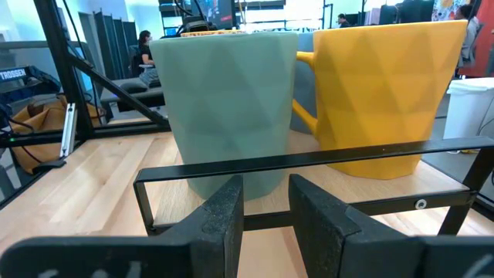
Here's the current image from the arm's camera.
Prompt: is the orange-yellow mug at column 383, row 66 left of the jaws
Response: No.

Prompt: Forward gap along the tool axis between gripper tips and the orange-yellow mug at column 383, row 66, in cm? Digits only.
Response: 6.5

